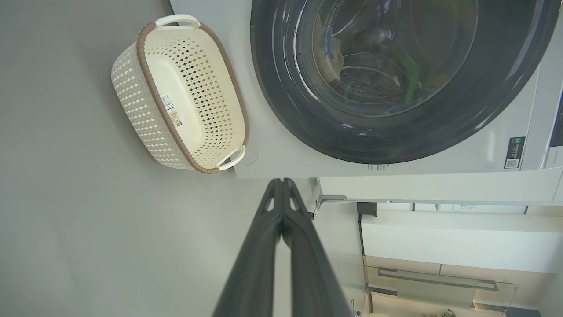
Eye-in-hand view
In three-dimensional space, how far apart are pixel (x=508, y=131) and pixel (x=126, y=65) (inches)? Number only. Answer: 26.0
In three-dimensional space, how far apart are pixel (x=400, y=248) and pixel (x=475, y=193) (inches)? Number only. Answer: 126.6
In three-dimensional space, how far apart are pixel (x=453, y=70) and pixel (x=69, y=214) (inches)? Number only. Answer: 26.5
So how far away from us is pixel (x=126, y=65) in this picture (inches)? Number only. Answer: 13.4
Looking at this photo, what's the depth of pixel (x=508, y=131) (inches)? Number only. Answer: 14.2
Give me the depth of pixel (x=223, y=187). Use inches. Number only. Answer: 25.7
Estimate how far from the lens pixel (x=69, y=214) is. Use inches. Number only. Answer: 12.6
